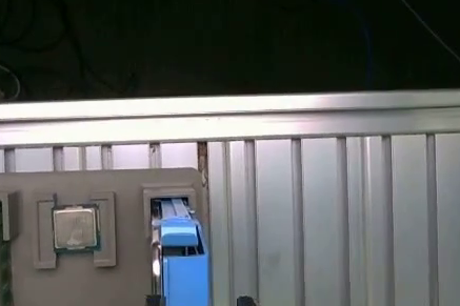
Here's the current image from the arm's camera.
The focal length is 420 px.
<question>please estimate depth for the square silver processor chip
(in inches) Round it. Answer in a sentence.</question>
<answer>It's 13 in away.</answer>
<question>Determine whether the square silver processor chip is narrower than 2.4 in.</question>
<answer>Yes</answer>
